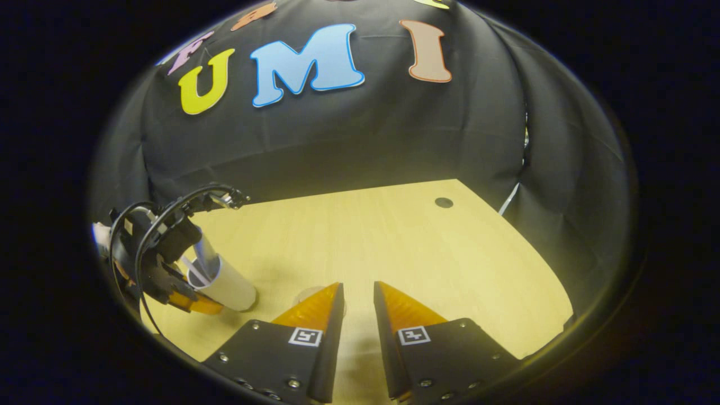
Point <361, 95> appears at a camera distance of 394 mm.
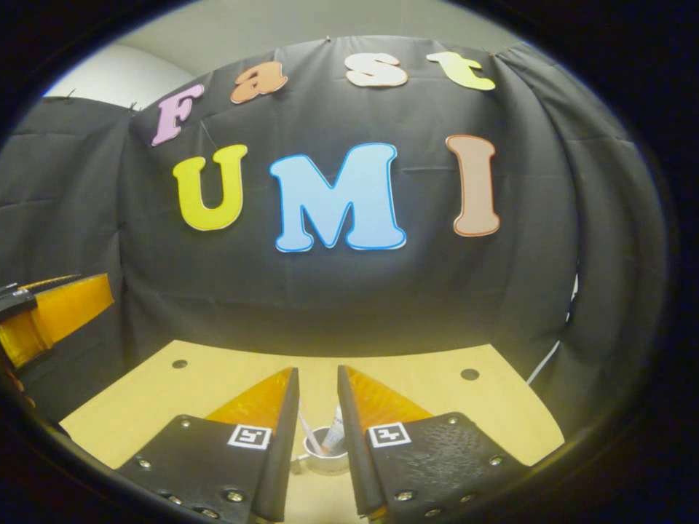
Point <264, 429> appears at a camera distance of 63 mm.
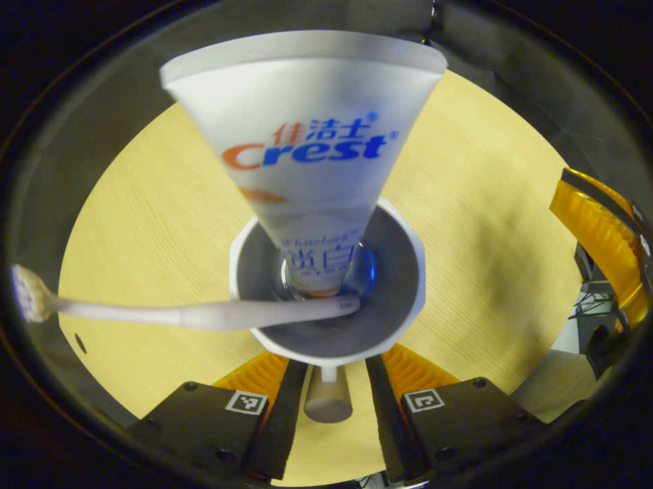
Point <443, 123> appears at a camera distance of 271 mm.
